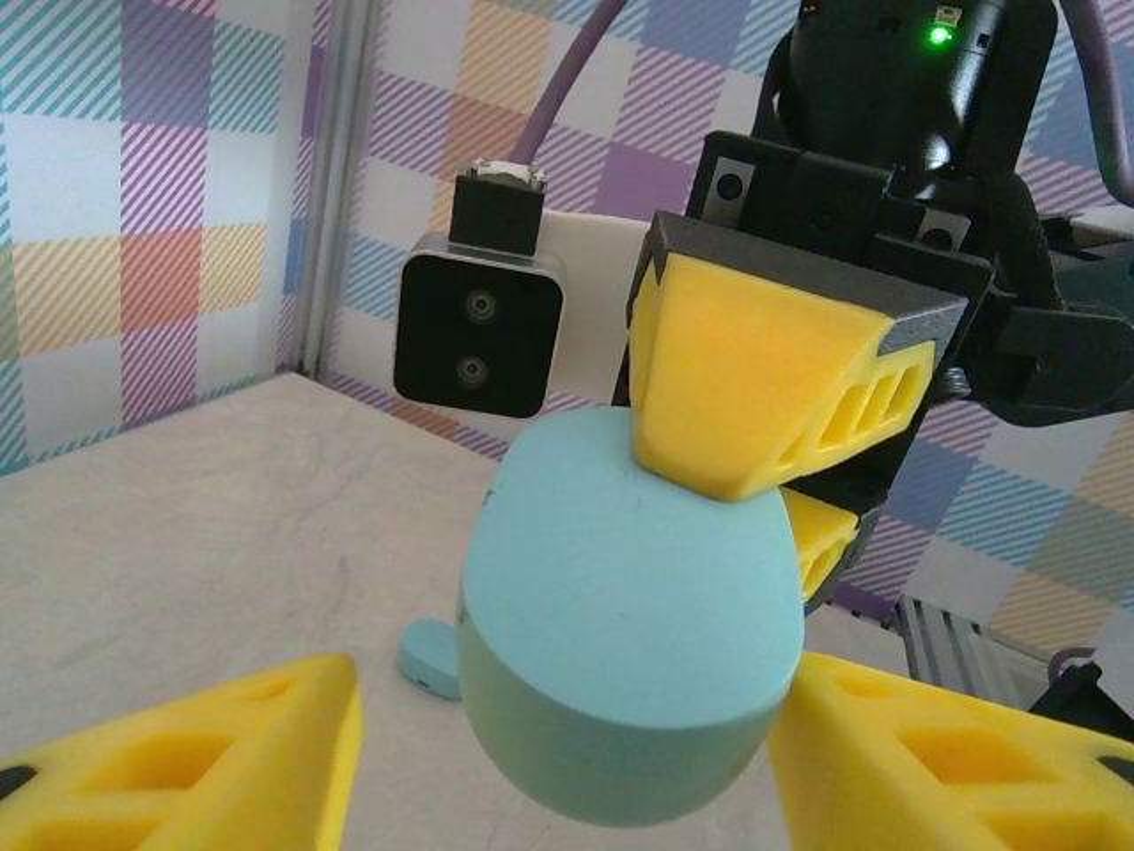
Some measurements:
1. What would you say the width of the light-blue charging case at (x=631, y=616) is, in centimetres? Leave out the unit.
3.6
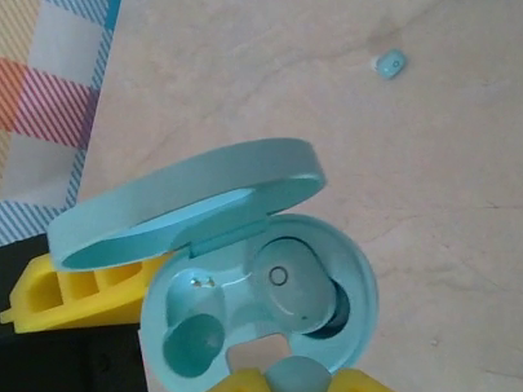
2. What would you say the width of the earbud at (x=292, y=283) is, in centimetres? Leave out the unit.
1.4
